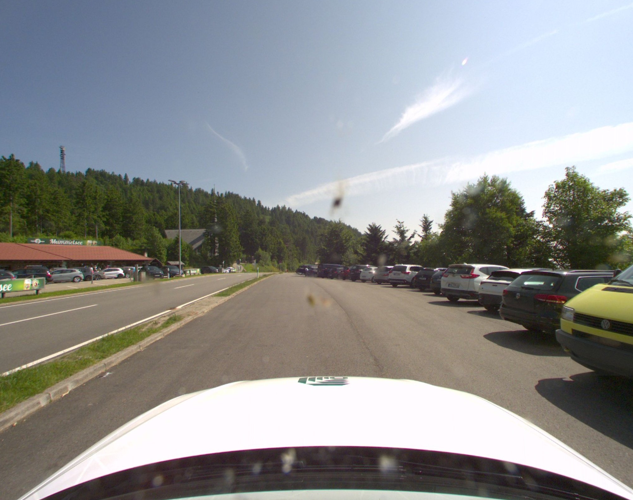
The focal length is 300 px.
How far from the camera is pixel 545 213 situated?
877 inches

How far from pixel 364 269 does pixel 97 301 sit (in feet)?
69.4

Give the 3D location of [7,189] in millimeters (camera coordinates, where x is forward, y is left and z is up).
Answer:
(70769, 70438, 13585)

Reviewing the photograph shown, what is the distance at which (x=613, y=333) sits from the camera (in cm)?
325

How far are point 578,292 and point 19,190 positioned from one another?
101m

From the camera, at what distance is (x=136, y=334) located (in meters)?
6.02

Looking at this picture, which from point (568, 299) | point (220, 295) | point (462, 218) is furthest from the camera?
point (462, 218)

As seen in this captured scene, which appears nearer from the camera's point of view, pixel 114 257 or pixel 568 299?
pixel 568 299

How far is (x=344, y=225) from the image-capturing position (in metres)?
50.4

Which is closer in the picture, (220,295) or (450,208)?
(220,295)

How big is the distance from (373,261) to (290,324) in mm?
36766

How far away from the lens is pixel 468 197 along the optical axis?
24131 millimetres

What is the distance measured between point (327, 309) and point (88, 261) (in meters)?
64.6

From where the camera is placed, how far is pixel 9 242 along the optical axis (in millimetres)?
58421

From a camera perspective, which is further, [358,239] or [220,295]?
[358,239]

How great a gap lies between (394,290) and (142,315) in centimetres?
1338

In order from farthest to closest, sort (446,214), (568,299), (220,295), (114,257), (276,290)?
(114,257)
(446,214)
(276,290)
(220,295)
(568,299)

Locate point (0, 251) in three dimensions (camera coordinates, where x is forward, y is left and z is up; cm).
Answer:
(4820, 4952, -35)

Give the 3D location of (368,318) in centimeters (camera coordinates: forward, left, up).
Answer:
(840, -145, -188)

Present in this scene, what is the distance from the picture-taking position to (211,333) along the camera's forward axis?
6.72 m

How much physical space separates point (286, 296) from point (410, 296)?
5933mm

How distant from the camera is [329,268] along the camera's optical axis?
1559 inches

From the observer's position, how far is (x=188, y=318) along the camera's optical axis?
26.5 feet
